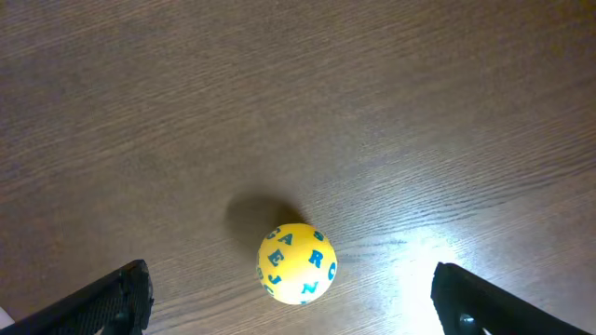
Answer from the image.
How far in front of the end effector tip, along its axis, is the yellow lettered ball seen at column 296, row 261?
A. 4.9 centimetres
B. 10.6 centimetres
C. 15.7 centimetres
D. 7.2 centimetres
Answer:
B. 10.6 centimetres
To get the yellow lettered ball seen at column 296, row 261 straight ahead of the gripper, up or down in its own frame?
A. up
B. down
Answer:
B. down
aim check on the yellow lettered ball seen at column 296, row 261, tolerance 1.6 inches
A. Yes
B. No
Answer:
B. No
